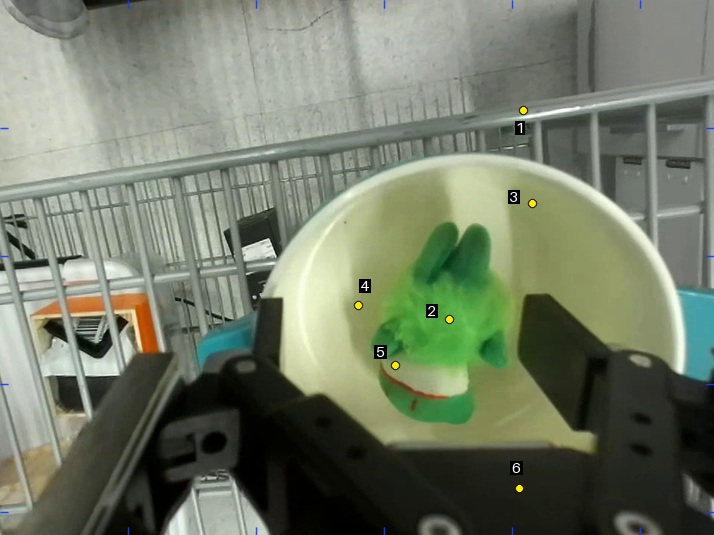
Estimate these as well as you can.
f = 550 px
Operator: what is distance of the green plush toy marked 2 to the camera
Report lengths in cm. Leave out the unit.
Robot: 19.2
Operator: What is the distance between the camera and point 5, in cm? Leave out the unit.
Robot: 20.2
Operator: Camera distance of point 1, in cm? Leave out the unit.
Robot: 21.2
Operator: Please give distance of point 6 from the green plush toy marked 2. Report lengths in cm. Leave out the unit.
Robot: 10.4
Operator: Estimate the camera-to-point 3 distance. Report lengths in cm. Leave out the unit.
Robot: 18.9
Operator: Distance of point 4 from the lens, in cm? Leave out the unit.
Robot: 21.9
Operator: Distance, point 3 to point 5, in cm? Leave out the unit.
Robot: 7.4
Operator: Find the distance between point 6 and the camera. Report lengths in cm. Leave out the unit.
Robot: 9.0
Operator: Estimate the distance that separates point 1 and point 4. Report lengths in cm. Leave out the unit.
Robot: 9.7
